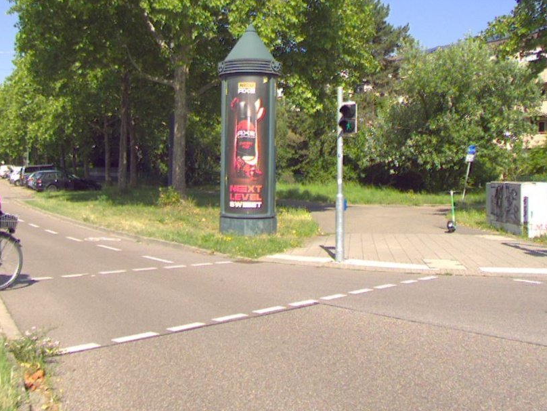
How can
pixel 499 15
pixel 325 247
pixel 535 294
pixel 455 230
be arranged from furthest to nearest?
pixel 499 15 → pixel 455 230 → pixel 325 247 → pixel 535 294

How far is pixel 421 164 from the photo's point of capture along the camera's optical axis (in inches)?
1605

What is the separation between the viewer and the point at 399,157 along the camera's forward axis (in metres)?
39.6

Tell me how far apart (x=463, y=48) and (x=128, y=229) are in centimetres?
2645

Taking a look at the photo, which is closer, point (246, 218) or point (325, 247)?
point (325, 247)

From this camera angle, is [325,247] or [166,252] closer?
[166,252]

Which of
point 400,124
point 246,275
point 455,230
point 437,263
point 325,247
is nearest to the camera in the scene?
point 246,275

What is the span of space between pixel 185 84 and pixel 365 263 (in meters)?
13.6

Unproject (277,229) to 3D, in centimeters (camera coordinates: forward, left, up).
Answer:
(1770, -6, -59)

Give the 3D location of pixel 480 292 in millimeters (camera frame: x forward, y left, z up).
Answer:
(9498, -2755, -1110)

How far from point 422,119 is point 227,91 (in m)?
23.2

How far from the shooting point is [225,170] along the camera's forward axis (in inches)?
688

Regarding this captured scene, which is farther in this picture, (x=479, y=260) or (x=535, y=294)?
(x=479, y=260)

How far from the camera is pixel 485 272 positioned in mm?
11545

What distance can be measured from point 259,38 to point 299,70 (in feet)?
12.9

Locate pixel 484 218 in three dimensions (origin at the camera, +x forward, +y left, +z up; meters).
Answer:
(23.47, -6.96, -0.36)

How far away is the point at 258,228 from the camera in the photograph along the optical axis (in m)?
17.1

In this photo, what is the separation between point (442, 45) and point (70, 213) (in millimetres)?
23624

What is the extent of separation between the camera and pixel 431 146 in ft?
125

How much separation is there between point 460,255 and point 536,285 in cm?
377

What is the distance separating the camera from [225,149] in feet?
57.2

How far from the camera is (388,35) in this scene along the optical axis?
54.0 m

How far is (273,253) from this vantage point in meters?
13.9
